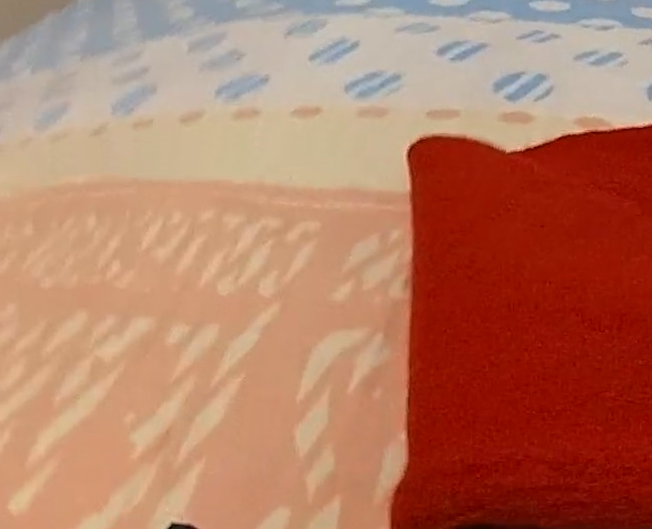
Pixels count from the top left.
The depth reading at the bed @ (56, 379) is 0.18 m.
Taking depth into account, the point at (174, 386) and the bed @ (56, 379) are 0.05 m apart.
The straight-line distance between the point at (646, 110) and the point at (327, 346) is 0.19 m.
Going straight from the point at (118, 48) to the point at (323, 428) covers 0.44 m.
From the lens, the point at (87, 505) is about 0.14 m away.
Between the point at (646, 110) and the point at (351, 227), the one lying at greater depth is the point at (646, 110).
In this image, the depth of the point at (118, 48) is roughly 0.48 m.
